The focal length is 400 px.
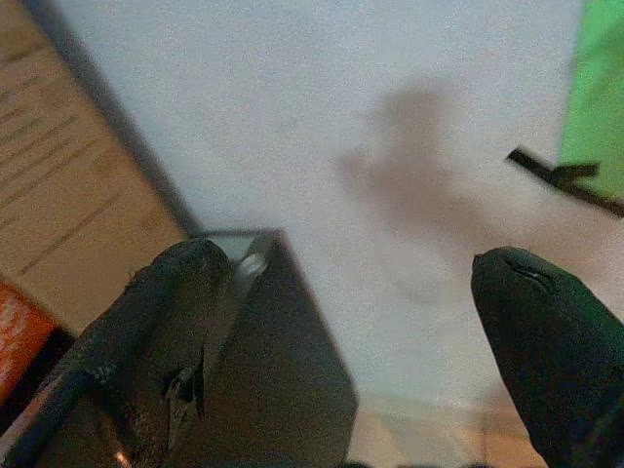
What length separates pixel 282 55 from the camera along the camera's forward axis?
35.4cm

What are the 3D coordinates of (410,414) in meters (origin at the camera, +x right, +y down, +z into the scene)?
(0.193, 0.364, 0.797)

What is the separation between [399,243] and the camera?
479 mm

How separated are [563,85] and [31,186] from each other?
458 mm

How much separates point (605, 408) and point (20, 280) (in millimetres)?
450

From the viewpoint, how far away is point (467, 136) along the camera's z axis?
35.2 cm

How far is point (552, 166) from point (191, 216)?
1.439 feet

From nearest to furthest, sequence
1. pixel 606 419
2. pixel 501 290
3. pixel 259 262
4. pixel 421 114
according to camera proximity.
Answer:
pixel 606 419 < pixel 501 290 < pixel 421 114 < pixel 259 262

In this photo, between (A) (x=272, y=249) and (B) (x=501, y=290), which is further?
(A) (x=272, y=249)

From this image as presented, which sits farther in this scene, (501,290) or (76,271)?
(76,271)

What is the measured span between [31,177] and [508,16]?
1.374ft

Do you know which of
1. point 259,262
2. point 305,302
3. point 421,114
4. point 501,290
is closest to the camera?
point 501,290

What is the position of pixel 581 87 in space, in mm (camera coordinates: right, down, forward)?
(198, -109, 294)

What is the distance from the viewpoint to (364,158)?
0.407m

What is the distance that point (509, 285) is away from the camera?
0.084 metres

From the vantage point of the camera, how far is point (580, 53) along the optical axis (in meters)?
0.280

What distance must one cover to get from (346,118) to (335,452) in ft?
2.042

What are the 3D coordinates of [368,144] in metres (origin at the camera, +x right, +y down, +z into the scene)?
(0.052, -0.088, 0.394)

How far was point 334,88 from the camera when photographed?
36.2cm

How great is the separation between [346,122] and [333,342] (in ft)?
1.472

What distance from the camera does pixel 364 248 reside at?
1.664ft

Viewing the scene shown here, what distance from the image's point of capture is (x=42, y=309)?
41.9 centimetres

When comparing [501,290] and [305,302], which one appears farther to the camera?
[305,302]
